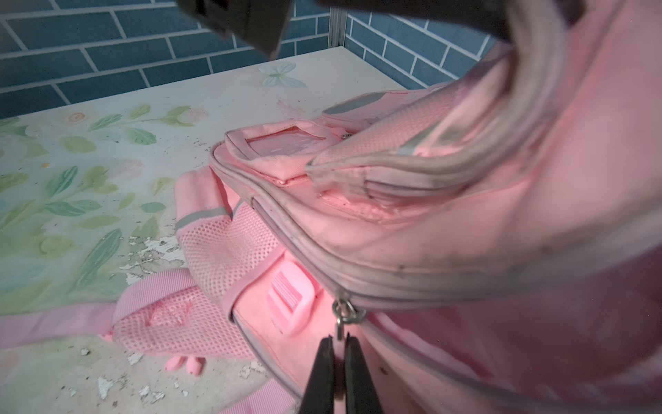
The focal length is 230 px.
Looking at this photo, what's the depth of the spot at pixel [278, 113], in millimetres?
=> 413 millimetres
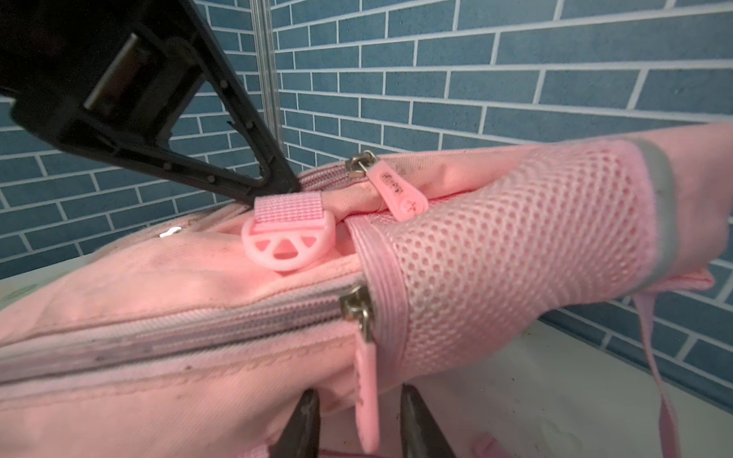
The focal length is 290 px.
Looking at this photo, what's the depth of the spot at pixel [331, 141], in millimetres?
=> 672 millimetres
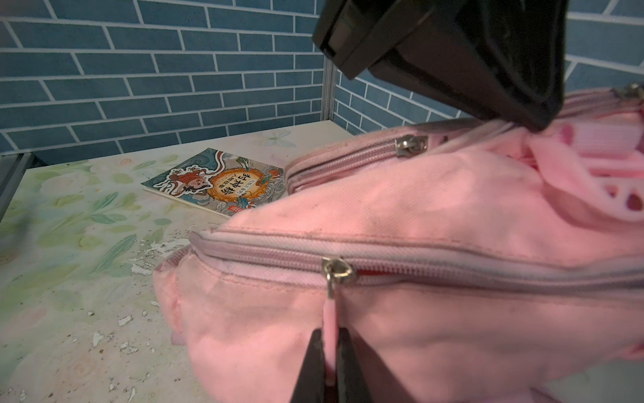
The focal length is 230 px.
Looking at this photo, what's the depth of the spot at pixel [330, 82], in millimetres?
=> 746 millimetres
